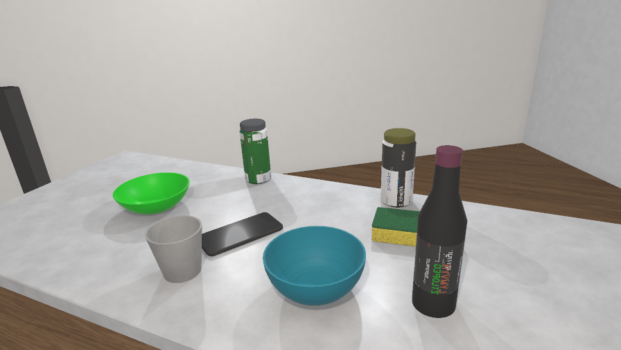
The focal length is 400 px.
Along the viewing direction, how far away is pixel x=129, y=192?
886 millimeters

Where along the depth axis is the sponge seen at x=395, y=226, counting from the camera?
695 millimeters

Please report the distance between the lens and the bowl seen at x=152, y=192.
914 millimeters

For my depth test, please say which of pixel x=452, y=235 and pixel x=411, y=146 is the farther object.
pixel x=411, y=146

